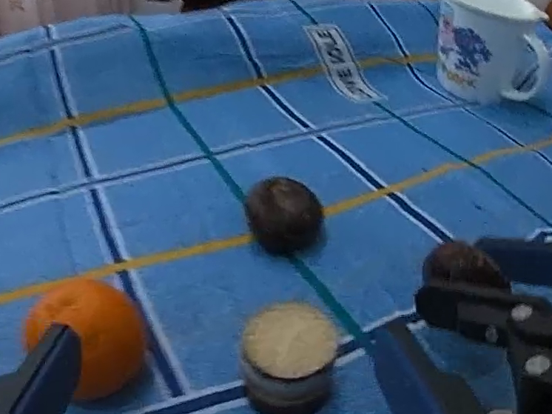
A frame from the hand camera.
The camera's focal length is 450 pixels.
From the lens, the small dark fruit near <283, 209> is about 21.2 cm away.
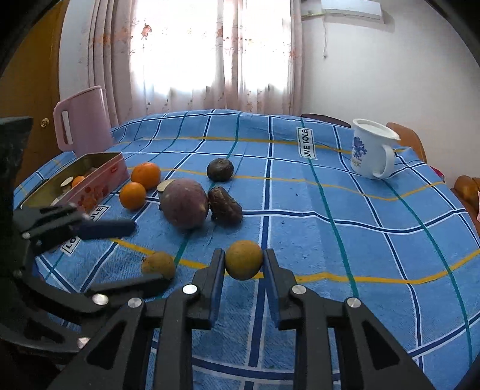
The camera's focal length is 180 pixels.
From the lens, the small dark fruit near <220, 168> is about 25.2 cm away.
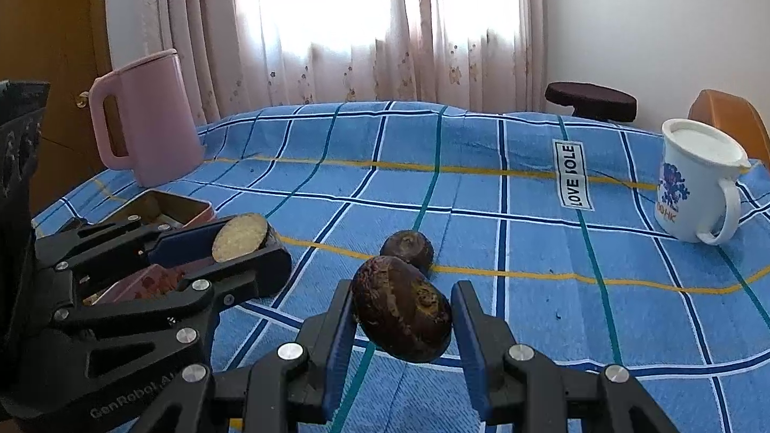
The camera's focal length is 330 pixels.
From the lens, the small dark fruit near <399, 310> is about 9.9 cm away.
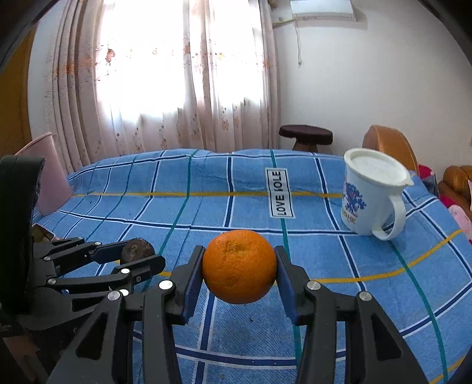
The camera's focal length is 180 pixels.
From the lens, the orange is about 9.2 cm away.
